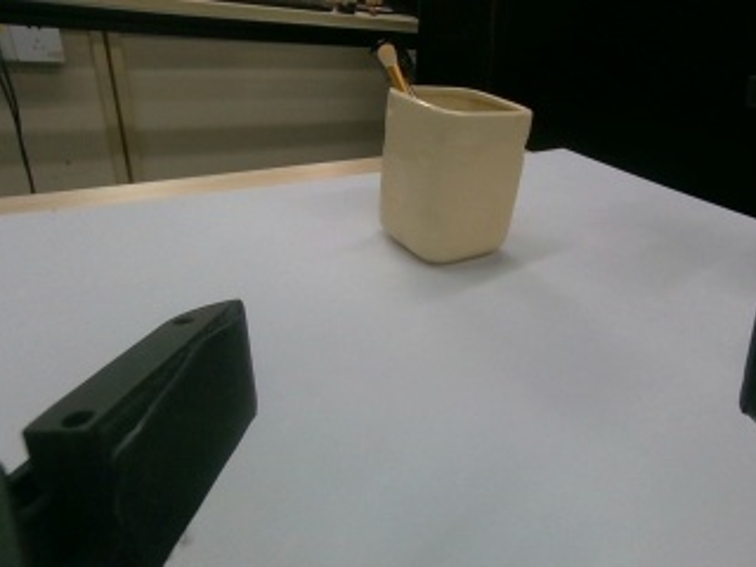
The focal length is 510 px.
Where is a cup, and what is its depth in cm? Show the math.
Location: (452, 173)
Edge pixels: (383, 170), (518, 181)
Span in pixels = sqrt((518 - 383)^2 + (181 - 170)^2) = 135 px
Actual span: about 9.6 cm
Depth = focal length * actual span / span in pixels = 510 * 9.6 / 135 = 36.3 cm
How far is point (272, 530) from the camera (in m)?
0.183
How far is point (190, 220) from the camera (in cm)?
38.3
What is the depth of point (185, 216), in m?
0.389
